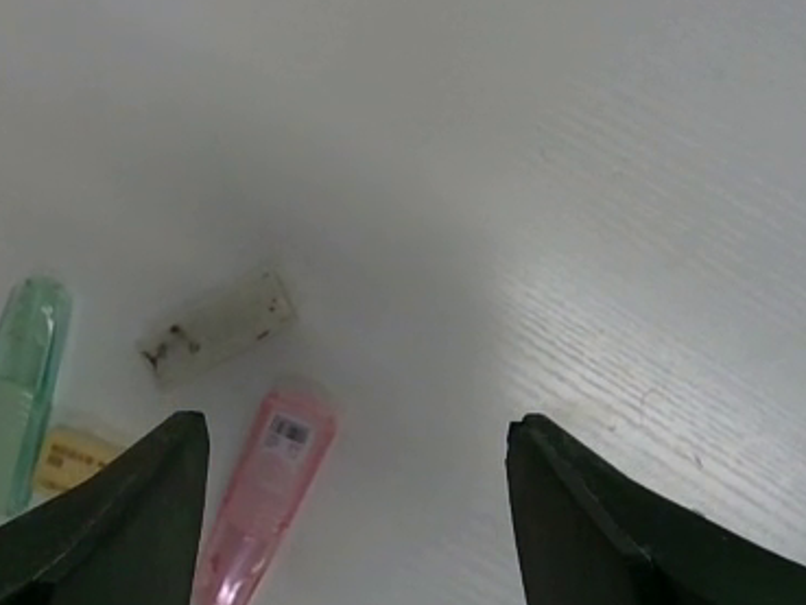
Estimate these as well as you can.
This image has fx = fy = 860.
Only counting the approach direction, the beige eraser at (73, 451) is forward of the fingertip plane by 8 cm.
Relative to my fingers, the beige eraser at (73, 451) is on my left.
